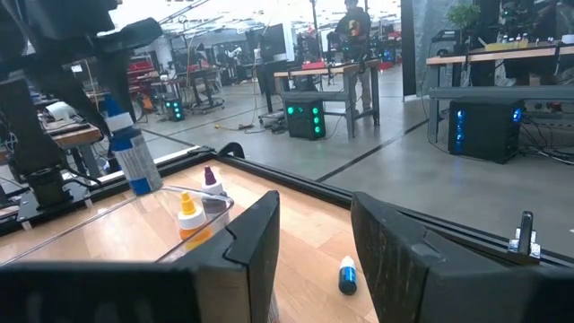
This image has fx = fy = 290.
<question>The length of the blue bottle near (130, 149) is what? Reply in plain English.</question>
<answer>About 4.7 in.</answer>
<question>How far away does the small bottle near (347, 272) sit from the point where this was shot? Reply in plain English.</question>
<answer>Roughly 12.3 in.</answer>
